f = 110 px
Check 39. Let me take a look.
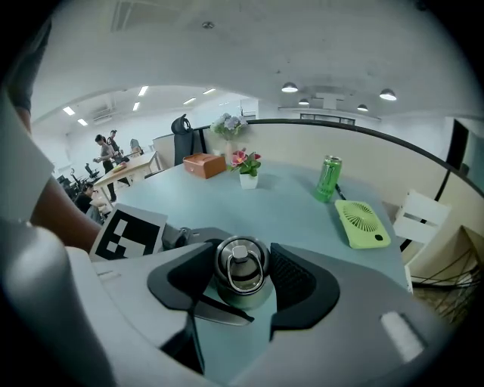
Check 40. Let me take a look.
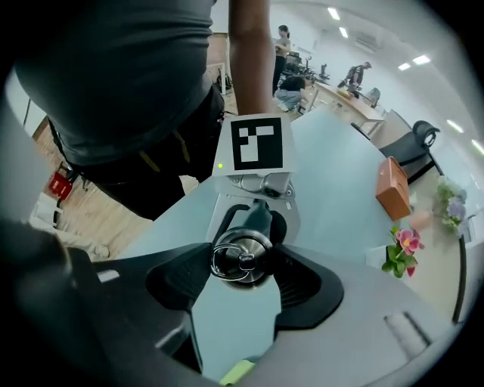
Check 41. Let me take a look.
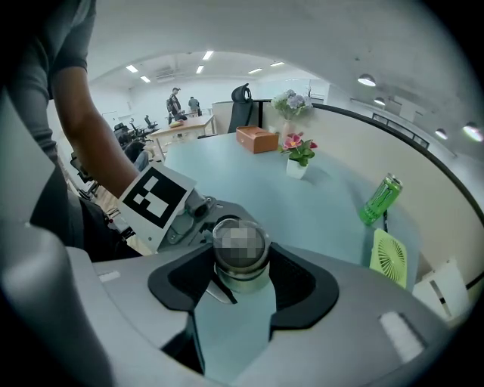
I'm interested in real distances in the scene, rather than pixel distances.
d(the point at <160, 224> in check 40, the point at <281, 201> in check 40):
257 millimeters
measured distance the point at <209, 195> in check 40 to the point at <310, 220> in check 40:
243 millimeters
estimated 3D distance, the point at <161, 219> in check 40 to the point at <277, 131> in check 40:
282 millimeters
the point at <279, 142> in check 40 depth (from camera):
102 millimeters
